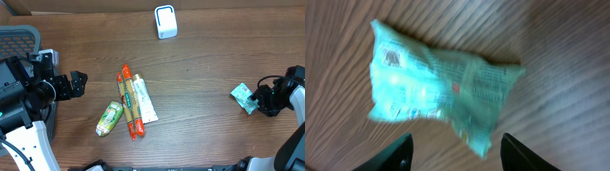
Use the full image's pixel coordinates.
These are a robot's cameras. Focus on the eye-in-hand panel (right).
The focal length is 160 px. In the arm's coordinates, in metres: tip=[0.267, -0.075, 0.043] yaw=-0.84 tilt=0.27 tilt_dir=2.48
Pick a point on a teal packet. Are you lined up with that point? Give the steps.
Teal packet: pixel (438, 90)
Spot straight below the gripper: (469, 105)
Offset right in the image ≈ -0.023 m
Offset up in the image ≈ 0.015 m
Image right, in the arm's axes = (cos(yaw), sin(yaw)) = (cos(-0.84), sin(-0.84)) = (0.667, -0.745)
Image up, in the arm's axes = (-sin(yaw), cos(yaw)) = (0.745, 0.667)
Move = offset right × image right + offset up × image up = -0.023 × (0.667, -0.745) + 0.015 × (0.745, 0.667) = (-0.004, 0.027) m
Goal = tip + move = (0.267, -0.075) + (-0.004, 0.027) = (0.263, -0.048) m
Distance to move = √((-0.004)² + 0.027²) = 0.027 m
Lined up (within 0.02 m)? 0.027 ≥ 0.02, so no
